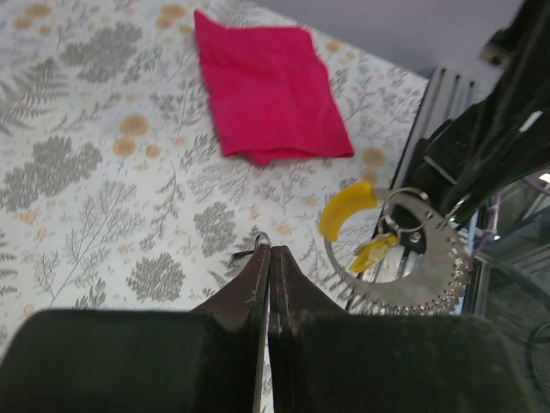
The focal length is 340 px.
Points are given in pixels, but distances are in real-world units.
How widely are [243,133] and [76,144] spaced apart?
22.4 cm

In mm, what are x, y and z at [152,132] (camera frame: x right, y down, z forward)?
(-177, -112, 473)

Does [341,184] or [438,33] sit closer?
[341,184]

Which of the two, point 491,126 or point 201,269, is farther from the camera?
point 201,269

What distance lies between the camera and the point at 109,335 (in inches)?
1.26

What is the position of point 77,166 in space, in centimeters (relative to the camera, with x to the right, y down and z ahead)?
(-25.9, -5.7, 43.0)

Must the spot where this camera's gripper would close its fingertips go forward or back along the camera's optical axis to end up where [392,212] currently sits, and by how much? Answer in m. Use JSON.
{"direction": "forward", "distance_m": 0.026}

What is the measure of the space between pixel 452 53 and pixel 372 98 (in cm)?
20.2

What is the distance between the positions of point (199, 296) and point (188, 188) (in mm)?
144

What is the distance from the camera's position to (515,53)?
15.6 centimetres

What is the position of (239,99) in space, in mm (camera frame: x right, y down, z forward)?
(-56, -164, 493)

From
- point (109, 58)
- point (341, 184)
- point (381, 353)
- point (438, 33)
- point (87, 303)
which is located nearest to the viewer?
point (381, 353)

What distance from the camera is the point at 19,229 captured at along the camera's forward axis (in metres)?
0.38

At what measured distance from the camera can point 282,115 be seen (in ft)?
1.59

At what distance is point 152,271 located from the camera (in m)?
0.38

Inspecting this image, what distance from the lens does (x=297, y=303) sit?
0.272 feet

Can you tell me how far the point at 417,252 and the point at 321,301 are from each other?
400mm

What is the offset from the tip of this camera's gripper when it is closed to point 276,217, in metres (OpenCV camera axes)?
(0.003, -0.010, 0.289)

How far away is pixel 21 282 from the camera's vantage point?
0.35m

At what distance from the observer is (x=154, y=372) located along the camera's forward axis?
0.098 ft

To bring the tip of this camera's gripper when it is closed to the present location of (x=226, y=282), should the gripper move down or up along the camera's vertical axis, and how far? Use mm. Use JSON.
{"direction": "down", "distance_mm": 65}

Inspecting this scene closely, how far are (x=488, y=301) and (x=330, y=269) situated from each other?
0.87m

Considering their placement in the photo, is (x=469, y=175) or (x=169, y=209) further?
(x=169, y=209)

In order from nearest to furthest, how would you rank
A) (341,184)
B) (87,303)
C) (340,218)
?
(340,218) → (87,303) → (341,184)

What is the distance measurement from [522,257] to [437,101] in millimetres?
683

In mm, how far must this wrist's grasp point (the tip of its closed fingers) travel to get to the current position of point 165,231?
289

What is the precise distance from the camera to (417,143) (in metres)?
0.54
